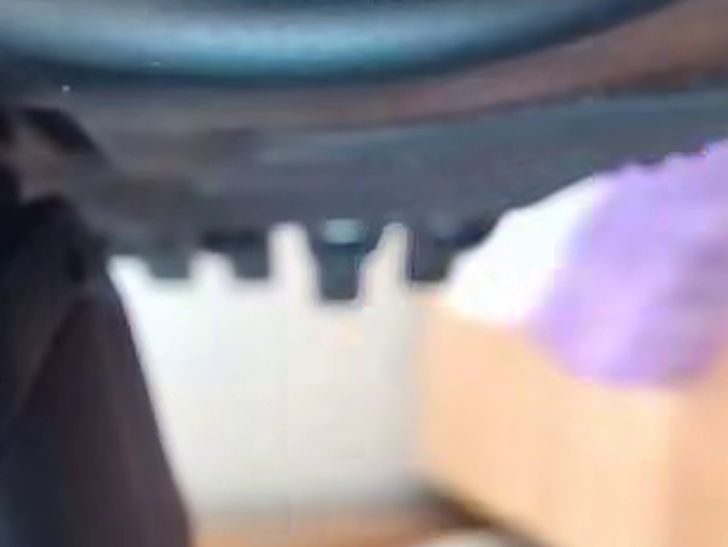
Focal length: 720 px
Distance of the spot at pixel (248, 215) from the lens? Use inches. Just the number. 3
How far does the camera sit from the spot at pixel (424, 215)? Use inches. Just the number. 3
camera to the spot at pixel (212, 191) distance pls
Use inches. Just the number. 3
The spot at pixel (510, 191) is less than 7 inches from camera, true? Yes
Tell me the distance from the viewpoint to the spot at pixel (560, 151). Use inches. Just the number. 3
Find the distance between the spot at pixel (510, 191) and the spot at pixel (110, 367). Use inches. Just the number. 2
What's the depth of the spot at pixel (110, 367) in this frame? Use inches. Just the number. 3
